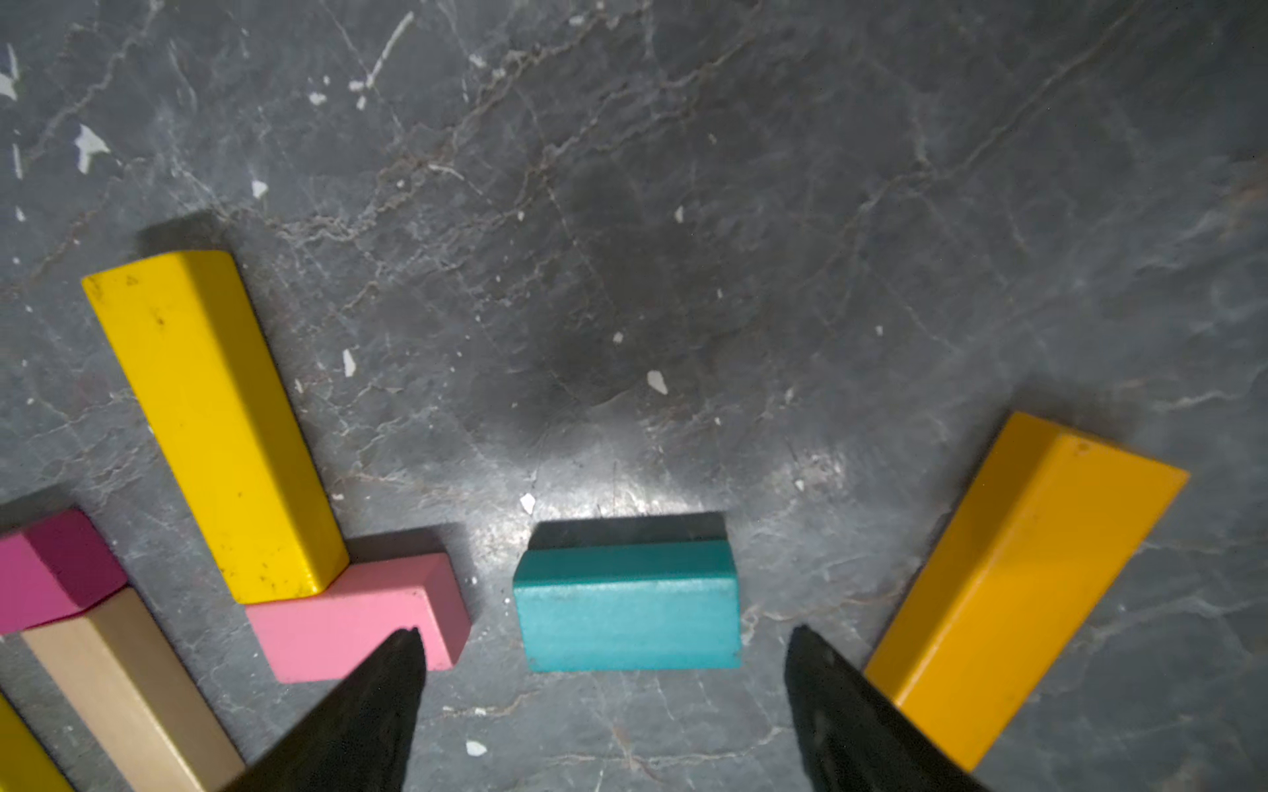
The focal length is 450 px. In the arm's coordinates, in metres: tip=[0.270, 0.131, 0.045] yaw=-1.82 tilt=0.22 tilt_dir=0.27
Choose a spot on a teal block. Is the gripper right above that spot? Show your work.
Teal block: pixel (631, 606)
Going straight down, the gripper lands at: (627, 574)
Error right in the picture ≈ 0.001 m
Error up in the picture ≈ -0.008 m
Picture right, in the arm's axes = (cos(yaw), sin(yaw)) = (cos(-1.82), sin(-1.82)) = (-0.247, -0.969)
Picture up, in the arm's axes = (-sin(yaw), cos(yaw)) = (0.969, -0.247)
Move = error right × picture right + error up × picture up = 0.001 × (-0.247, -0.969) + (-0.008) × (0.969, -0.247) = (-0.008, 0.001) m
Target = tip + move = (0.270, 0.131) + (-0.008, 0.001) = (0.262, 0.132) m
Distance to move = √((-0.008)² + 0.001²) = 0.008 m
Lined up (within 0.02 m)? 0.008 < 0.02, so yes
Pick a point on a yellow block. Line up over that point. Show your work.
Yellow block: pixel (1063, 504)
Going straight down, the gripper lands at: (627, 574)
Error right in the picture ≈ 0.098 m
Error up in the picture ≈ 0.026 m
Picture right, in the arm's axes = (cos(yaw), sin(yaw)) = (cos(-1.82), sin(-1.82)) = (-0.247, -0.969)
Picture up, in the arm's axes = (-sin(yaw), cos(yaw)) = (0.969, -0.247)
Move = error right × picture right + error up × picture up = 0.098 × (-0.247, -0.969) + 0.026 × (0.969, -0.247) = (0.001, -0.101) m
Target = tip + move = (0.270, 0.131) + (0.001, -0.101) = (0.271, 0.030) m
Distance to move = √(0.001² + (-0.101)²) = 0.101 m
Lined up already (within 0.02 m)? 0.101 ≥ 0.02, so no
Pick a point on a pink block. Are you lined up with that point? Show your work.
Pink block: pixel (319, 633)
Going straight down, the gripper lands at: (627, 574)
Error right in the picture ≈ -0.092 m
Error up in the picture ≈ -0.025 m
Picture right, in the arm's axes = (cos(yaw), sin(yaw)) = (cos(-1.82), sin(-1.82)) = (-0.247, -0.969)
Picture up, in the arm's axes = (-sin(yaw), cos(yaw)) = (0.969, -0.247)
Move = error right × picture right + error up × picture up = -0.092 × (-0.247, -0.969) + (-0.025) × (0.969, -0.247) = (-0.002, 0.095) m
Target = tip + move = (0.270, 0.131) + (-0.002, 0.095) = (0.268, 0.226) m
Distance to move = √((-0.002)² + 0.095²) = 0.095 m
Lined up (within 0.02 m)? 0.095 ≥ 0.02, so no
